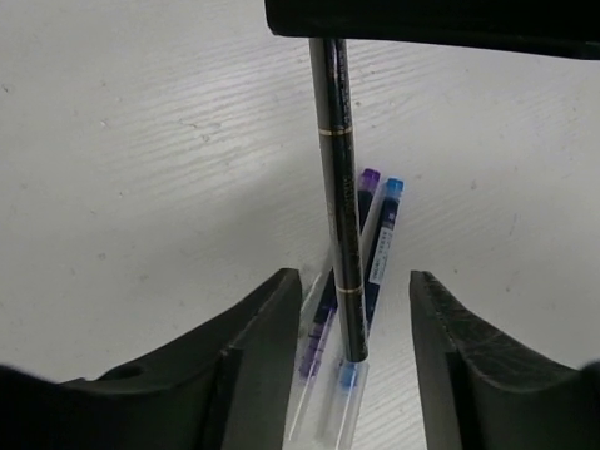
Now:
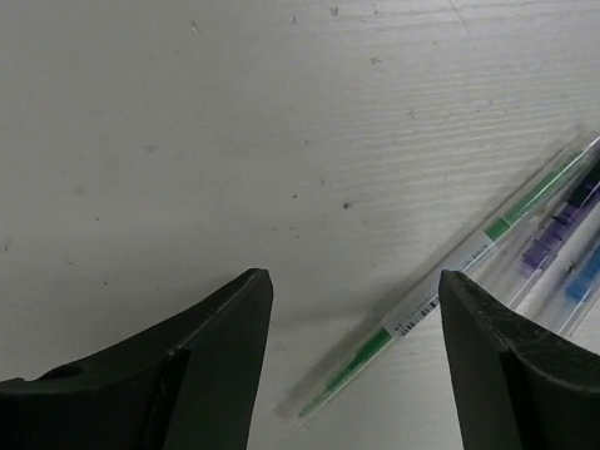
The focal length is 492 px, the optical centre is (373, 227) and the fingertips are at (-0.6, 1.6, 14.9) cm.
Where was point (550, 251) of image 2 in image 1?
[315, 360]
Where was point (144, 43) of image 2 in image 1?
out of view
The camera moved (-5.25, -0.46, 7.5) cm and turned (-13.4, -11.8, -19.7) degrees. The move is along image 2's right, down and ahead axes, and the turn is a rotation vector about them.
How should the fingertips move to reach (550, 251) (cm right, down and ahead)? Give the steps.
In image 1: (315, 360)
Lens distortion: small
Corrected for the turn = (315, 360) rotated by (13.4, 11.8, 19.7) degrees = (395, 234)
Shift in x = 395 − 550 = -155 px
Pixels from centre = 395 − 373 = 22 px
Depth = (focal length × move right − pixels from centre × move ahead) ÷ shift = (492 × (-5.25) − 22 × 7.5) ÷ (-155) = (-2583 − 165) ÷ (-155) = -2748 ÷ (-155) = 17.7 cm
Right of the camera = (x − centre x) × depth ÷ focal length = (550 − 373) × 17.7 ÷ 492 = 6.4 cm
Down from the camera = (y − centre y) × depth ÷ focal length = (251 − 227) × 17.7 ÷ 492 = 0.9 cm
Offset = (right, down, depth) − fingertips = (6.4, 0.9, 17.7) − (-0.6, 1.6, 14.9) = (7.0, -0.7, 2.8) cm
Between the fingers? no
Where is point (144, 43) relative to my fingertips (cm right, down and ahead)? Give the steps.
In image 1: out of view, so can't triangulate
Depth ≈ 15.0 cm
Right of the camera = (x − centre x) × depth ÷ focal length = (144 − 373) × 15.0 ÷ 492 = -7.0 cm
Down from the camera = (y − centre y) × depth ÷ focal length = (43 − 227) × 15.0 ÷ 492 = -5.6 cm
Offset = (right, down, depth) − fingertips = (-7.0, -5.6, 15.0) − (-0.6, 1.6, 14.9) = (-6.4, -7.2, 0.1) cm
Between the fingers? no
